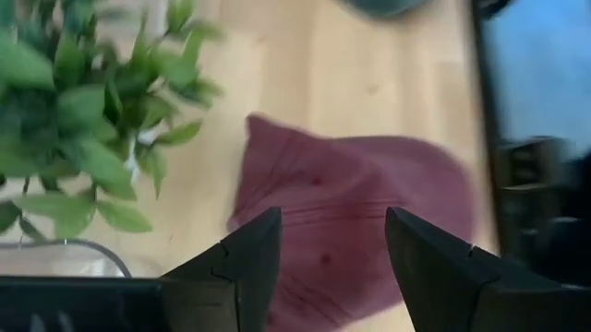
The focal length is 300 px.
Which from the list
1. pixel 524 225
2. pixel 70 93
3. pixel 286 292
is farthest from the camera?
pixel 524 225

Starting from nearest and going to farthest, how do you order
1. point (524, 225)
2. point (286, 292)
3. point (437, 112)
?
point (286, 292) < point (524, 225) < point (437, 112)

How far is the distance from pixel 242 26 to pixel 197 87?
0.164 meters

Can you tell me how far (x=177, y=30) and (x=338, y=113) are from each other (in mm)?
166

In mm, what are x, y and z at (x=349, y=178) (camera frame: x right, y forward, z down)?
(39, 230, 7)

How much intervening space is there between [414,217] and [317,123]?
20.7 centimetres

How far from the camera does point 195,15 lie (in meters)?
0.288

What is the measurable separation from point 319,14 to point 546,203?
11.57 inches

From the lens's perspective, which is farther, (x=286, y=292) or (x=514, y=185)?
(x=514, y=185)

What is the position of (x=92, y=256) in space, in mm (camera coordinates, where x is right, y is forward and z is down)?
(-154, 222, 65)

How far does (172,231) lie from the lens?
0.783 feet

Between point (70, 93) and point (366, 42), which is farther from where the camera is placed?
point (366, 42)

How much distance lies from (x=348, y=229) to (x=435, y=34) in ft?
0.891

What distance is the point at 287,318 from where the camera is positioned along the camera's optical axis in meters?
0.212

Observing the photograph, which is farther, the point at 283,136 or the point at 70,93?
the point at 283,136

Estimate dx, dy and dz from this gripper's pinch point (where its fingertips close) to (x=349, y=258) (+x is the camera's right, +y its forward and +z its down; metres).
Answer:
(0.029, 0.118, 0.049)

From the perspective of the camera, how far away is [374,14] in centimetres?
32.7

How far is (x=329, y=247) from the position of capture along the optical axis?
0.765 ft

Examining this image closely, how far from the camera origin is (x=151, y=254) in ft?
0.760

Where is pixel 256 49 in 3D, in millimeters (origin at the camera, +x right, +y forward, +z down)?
(-42, 295, -119)

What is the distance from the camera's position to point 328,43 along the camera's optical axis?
316mm

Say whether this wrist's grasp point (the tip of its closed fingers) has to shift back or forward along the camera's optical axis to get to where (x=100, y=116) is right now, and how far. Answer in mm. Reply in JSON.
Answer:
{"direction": "forward", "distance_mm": 25}

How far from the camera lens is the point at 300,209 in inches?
9.34

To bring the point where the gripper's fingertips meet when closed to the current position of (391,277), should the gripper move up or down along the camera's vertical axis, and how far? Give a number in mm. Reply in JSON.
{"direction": "down", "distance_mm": 61}

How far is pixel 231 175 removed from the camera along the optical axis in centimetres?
26.0

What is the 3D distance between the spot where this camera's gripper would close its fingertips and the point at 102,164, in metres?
0.104
